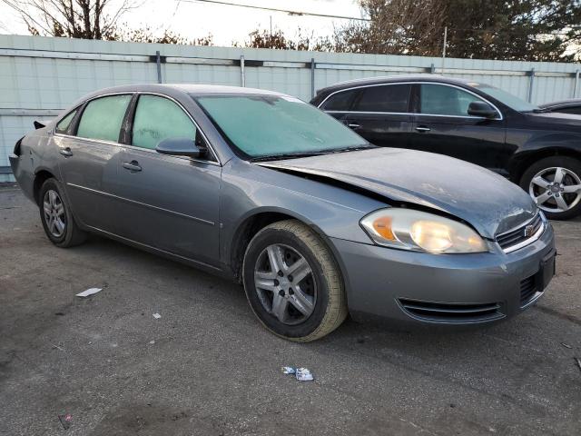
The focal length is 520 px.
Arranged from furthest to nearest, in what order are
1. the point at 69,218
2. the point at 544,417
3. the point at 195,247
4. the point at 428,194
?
the point at 69,218, the point at 195,247, the point at 428,194, the point at 544,417

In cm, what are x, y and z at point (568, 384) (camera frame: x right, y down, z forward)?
(140, 84, 262)

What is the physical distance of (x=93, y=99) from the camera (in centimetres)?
464

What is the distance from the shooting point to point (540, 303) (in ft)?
11.9

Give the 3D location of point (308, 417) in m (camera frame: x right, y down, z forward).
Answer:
(0.08, 0.90, 2.36)

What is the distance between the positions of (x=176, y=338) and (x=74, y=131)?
2485 millimetres

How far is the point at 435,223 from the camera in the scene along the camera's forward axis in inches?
104

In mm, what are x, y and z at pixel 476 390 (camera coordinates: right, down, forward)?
(922, 855, 2578)

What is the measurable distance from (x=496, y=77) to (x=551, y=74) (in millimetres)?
1919

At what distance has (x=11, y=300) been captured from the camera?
3.78 metres

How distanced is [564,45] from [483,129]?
99.2 feet

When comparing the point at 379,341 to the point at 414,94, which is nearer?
the point at 379,341

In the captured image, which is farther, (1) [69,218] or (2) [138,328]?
(1) [69,218]

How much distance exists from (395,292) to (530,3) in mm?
33340

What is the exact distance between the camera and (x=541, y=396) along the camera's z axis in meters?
2.51

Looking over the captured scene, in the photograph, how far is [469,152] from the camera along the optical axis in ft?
20.5

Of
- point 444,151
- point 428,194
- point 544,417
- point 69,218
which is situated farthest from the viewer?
point 444,151

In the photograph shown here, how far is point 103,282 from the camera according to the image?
13.5ft

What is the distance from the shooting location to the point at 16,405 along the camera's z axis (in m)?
2.46

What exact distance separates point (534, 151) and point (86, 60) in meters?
7.77

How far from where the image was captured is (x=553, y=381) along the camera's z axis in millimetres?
2652

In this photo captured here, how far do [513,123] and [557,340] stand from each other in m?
3.60

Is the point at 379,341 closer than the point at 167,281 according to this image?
Yes
